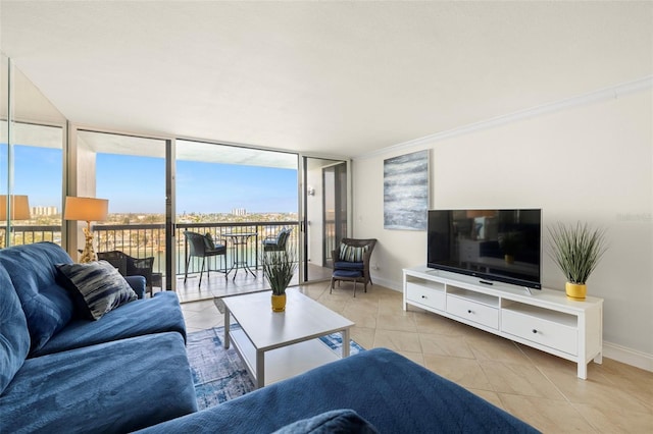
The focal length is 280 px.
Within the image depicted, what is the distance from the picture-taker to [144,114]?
9.64 ft

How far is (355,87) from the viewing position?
7.67 feet

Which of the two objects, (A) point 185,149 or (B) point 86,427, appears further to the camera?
(A) point 185,149

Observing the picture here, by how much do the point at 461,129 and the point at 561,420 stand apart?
2902 mm

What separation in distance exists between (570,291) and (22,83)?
462 centimetres

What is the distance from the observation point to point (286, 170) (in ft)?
21.1

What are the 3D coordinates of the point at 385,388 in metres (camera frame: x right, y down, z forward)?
(0.21, 0.63, 1.02)

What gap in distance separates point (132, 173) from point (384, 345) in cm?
364

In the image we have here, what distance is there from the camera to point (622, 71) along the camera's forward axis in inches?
81.1

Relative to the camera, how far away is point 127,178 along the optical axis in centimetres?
355

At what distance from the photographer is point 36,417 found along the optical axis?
3.25 ft

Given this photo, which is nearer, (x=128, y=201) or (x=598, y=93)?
(x=598, y=93)

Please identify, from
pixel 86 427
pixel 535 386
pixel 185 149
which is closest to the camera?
pixel 86 427

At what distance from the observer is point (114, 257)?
123 inches

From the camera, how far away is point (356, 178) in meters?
5.23

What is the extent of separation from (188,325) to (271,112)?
2.48 meters

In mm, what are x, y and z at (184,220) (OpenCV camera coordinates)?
(-2614, 66, 5137)

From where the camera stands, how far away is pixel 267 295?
8.87ft

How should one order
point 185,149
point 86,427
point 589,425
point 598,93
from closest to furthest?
point 86,427, point 589,425, point 598,93, point 185,149

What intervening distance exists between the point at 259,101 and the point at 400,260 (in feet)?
9.97

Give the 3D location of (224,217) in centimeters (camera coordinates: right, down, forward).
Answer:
(-209, 1, 577)

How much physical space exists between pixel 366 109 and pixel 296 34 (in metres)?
1.33
